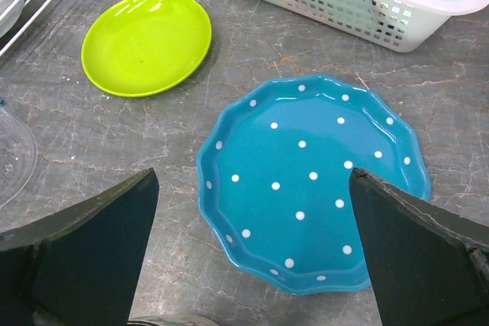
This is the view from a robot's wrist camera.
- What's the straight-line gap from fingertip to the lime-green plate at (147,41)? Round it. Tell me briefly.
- Around 31 centimetres, I'd say.
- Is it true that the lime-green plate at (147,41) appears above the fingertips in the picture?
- Yes.
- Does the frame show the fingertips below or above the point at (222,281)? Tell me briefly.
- In the frame, the fingertips are above the point at (222,281).
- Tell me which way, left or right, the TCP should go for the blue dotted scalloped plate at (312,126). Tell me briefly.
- Hmm, right.
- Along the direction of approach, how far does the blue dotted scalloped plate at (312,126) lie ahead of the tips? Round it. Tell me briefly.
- The blue dotted scalloped plate at (312,126): 13 centimetres.
